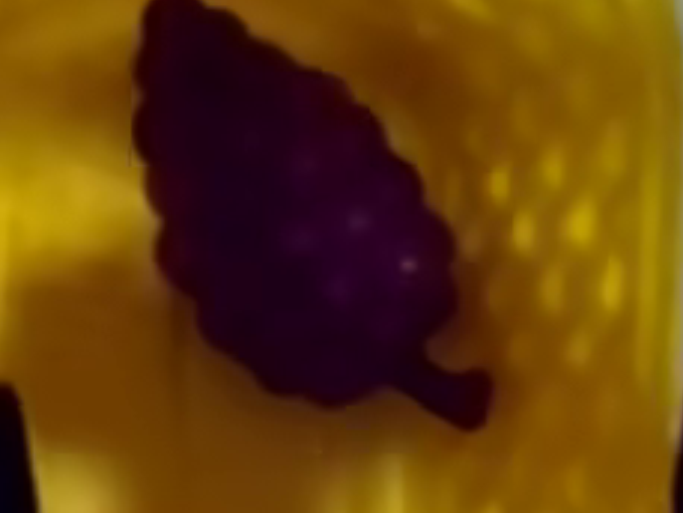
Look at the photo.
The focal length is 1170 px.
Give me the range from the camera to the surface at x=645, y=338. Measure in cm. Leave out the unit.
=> 22.2
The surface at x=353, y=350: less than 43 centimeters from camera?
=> yes
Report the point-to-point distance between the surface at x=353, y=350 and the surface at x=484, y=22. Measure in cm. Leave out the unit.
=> 8.1
